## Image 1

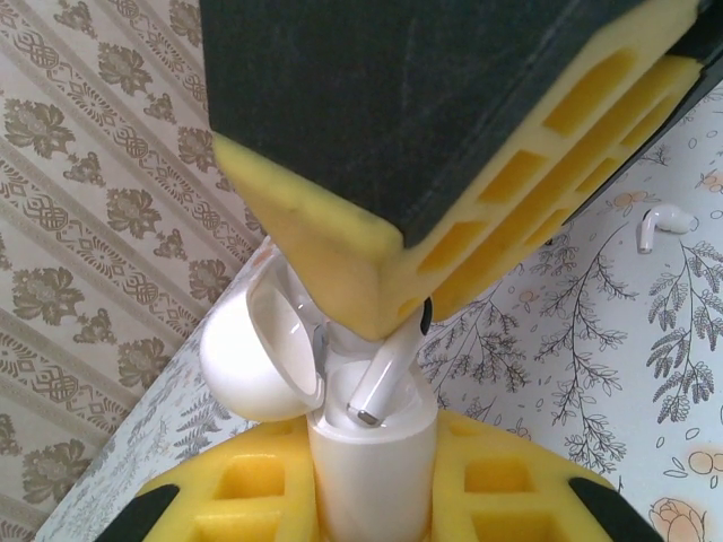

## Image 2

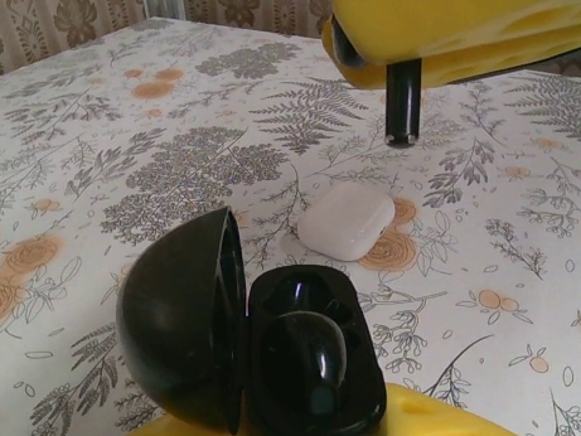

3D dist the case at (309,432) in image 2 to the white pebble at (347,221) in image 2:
0.215 m
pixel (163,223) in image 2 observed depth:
0.309 m
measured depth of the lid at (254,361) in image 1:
0.061 m
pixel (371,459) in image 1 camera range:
0.063 m
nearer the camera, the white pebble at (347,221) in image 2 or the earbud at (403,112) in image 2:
The earbud
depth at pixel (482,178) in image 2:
0.344 m
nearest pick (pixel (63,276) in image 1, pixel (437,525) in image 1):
Pixel (437,525) in image 1
